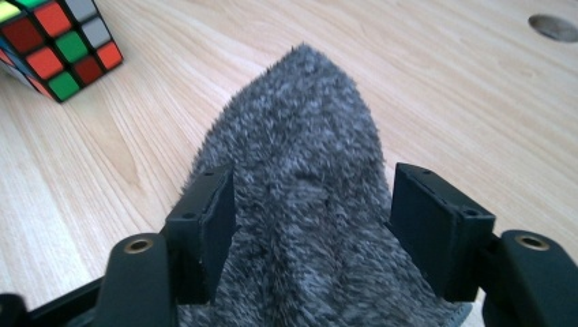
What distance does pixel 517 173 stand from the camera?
19.2 cm

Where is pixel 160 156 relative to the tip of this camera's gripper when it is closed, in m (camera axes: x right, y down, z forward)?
(-0.088, -0.011, 0.070)

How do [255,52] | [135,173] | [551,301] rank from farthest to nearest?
[255,52] > [135,173] > [551,301]

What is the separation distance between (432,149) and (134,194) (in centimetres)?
18.9

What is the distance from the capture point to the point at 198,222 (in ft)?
0.21

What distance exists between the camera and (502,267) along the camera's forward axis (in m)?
0.06

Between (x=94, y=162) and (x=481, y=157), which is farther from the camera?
(x=481, y=157)

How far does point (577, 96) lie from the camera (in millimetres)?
241

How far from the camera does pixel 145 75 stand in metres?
0.22

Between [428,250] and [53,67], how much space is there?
0.23 meters

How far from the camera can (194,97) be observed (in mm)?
211

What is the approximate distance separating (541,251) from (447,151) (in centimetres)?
15.1

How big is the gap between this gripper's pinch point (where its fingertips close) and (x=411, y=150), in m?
0.11

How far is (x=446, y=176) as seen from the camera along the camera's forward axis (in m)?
0.19

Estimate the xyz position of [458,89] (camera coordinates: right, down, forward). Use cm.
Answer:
(13.6, -5.9, 23.5)

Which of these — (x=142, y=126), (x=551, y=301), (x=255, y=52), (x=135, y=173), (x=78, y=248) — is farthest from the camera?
(x=255, y=52)

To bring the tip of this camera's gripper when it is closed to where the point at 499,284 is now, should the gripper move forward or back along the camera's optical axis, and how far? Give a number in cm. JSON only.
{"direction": "back", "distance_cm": 5.1}

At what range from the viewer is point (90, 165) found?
0.17m

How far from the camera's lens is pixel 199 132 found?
0.636 ft

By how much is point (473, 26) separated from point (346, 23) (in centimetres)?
12.9

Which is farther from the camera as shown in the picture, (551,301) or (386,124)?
(386,124)

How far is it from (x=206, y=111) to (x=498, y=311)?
0.615ft

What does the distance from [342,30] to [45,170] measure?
9.81 inches

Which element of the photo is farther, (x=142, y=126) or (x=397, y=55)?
(x=397, y=55)

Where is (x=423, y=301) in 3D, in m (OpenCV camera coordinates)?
(0.059, 0.060, 0.128)

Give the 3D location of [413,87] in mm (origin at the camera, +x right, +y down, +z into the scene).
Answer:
(98, -59, 232)

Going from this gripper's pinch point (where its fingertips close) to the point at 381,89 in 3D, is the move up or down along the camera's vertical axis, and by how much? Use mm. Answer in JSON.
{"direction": "up", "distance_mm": 64}
